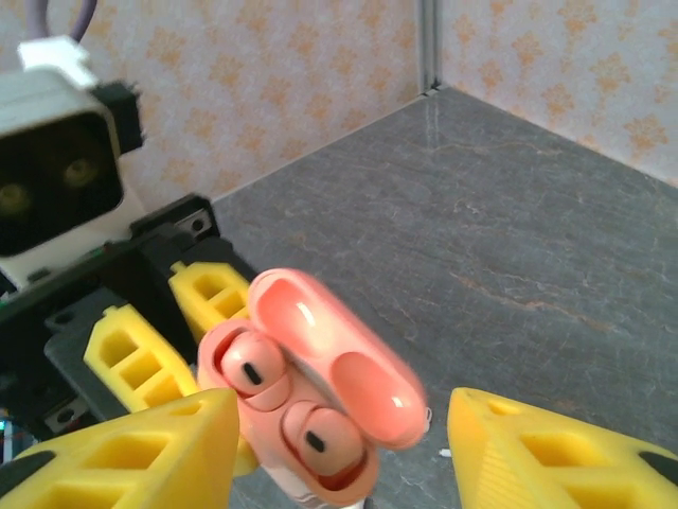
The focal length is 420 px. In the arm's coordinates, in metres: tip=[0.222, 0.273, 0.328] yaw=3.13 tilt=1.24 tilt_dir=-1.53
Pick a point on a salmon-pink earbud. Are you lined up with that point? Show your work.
Salmon-pink earbud: pixel (252, 363)
Spot straight below the gripper: (356, 434)
Error right in the picture ≈ -0.024 m
Error up in the picture ≈ 0.014 m
Picture right, in the arm's axes = (cos(yaw), sin(yaw)) = (cos(3.13), sin(3.13)) = (-1.000, 0.012)
Picture up, in the arm's axes = (-sin(yaw), cos(yaw)) = (-0.012, -1.000)
Move = error right · picture right + error up · picture up = -0.024 · (-1.000, 0.012) + 0.014 · (-0.012, -1.000) = (0.024, -0.014) m
New position = tip + move = (0.222, 0.273) + (0.024, -0.014) = (0.246, 0.259) m
Length of the move = √(0.024² + (-0.014)²) = 0.028 m
Lined up (within 0.02 m)? 0.028 ≥ 0.02, so no
